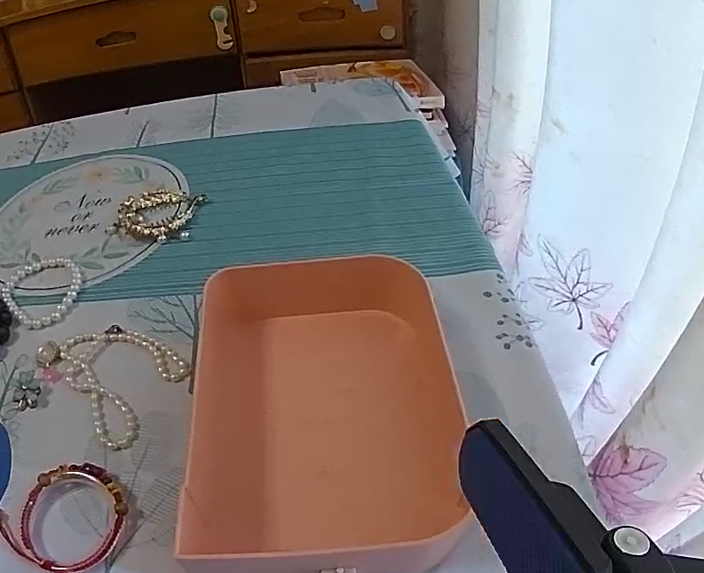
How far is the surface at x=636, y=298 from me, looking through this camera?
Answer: 381 millimetres, roughly.
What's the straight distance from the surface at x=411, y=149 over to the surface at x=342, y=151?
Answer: About 66 millimetres.
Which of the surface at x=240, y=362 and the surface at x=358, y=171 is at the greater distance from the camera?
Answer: The surface at x=358, y=171 is the farther one.
